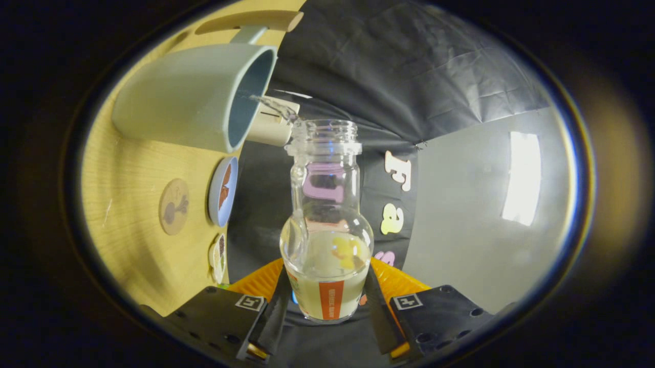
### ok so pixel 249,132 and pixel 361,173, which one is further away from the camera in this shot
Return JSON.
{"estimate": "pixel 361,173"}

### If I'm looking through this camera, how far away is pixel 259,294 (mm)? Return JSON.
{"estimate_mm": 73}

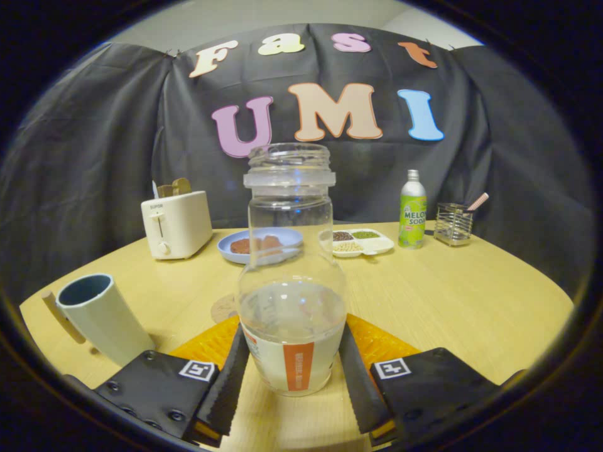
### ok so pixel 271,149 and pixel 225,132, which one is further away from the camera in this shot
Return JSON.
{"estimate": "pixel 225,132"}

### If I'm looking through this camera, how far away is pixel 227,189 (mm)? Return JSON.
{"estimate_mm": 831}

